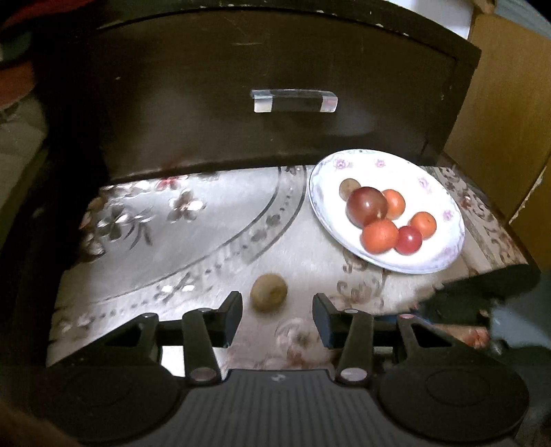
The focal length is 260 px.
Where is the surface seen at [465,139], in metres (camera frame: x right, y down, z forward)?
(0.645, -0.339, 0.654)

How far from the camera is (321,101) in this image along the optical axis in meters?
0.234

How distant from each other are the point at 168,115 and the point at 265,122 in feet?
0.346

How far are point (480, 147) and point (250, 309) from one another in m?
0.869

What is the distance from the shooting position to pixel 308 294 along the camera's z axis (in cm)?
20.7

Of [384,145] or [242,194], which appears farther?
[384,145]

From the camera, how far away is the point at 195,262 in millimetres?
217

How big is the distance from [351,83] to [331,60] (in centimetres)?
3.8

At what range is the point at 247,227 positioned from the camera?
247mm

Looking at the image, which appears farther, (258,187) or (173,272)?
(258,187)

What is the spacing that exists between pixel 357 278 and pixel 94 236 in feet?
0.878

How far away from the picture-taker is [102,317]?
0.558 feet

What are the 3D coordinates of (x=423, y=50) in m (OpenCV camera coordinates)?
(0.175, -0.225, 0.205)

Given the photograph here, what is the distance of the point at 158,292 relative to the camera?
0.194 meters

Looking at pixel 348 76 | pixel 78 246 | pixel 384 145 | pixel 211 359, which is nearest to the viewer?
pixel 211 359

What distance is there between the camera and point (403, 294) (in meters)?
0.210

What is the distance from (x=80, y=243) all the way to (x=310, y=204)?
0.835 ft

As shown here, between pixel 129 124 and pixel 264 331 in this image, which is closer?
pixel 264 331

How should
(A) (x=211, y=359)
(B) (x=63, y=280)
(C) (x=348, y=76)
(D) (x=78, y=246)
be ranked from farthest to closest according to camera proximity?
1. (C) (x=348, y=76)
2. (D) (x=78, y=246)
3. (B) (x=63, y=280)
4. (A) (x=211, y=359)

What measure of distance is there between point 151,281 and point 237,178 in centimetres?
14.8

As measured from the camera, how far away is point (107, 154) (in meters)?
0.234

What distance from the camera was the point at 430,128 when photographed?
30.2 cm

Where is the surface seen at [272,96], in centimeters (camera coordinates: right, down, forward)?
(-0.5, -13.7, 22.1)
